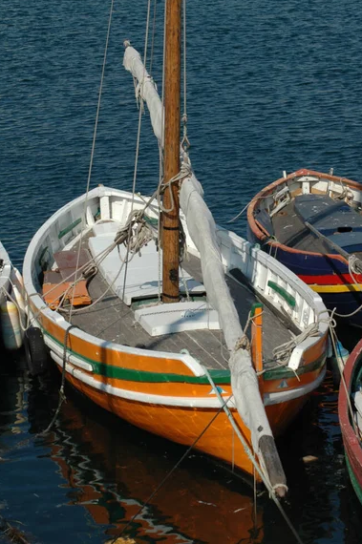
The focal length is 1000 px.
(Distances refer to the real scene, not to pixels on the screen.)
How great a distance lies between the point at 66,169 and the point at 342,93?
16.7 m

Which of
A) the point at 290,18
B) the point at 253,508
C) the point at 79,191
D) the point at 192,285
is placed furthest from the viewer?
the point at 290,18

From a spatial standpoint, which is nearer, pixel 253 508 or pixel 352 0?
pixel 253 508

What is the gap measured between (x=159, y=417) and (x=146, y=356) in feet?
5.55

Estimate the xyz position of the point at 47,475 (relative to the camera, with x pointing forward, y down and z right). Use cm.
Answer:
(2384, 483, -317)

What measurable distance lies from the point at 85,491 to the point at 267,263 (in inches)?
315

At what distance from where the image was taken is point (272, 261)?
2695 centimetres

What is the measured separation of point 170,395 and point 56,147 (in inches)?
1064

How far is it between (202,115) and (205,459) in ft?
98.0

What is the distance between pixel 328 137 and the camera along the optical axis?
4813 centimetres

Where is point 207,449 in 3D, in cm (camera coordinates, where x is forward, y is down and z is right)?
(2298, 407, 61)

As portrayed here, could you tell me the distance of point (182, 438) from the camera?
23429mm

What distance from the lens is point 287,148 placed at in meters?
47.2

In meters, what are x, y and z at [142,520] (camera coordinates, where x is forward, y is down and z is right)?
(22.00, 5.44, -0.84)

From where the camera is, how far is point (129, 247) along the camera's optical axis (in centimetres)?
2509

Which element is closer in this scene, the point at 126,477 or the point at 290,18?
the point at 126,477

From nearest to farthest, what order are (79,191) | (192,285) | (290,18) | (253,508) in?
(253,508) → (192,285) → (79,191) → (290,18)

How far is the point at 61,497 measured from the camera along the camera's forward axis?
2293 centimetres

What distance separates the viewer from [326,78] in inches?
2173

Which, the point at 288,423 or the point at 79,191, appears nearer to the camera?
the point at 288,423

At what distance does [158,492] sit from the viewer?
23.0m

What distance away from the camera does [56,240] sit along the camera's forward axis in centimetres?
3087

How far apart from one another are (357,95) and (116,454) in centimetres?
3329
